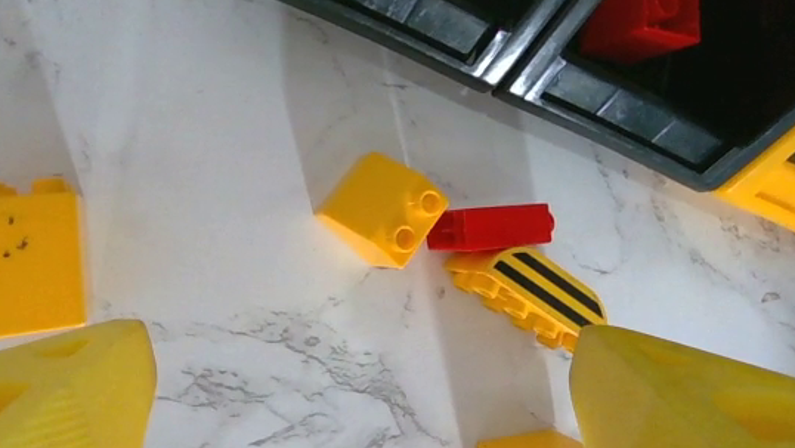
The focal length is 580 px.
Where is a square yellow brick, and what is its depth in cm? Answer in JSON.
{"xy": [19, 283], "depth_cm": 15.8}
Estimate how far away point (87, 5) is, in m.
0.201
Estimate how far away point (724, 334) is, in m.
0.294
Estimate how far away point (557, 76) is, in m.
0.219
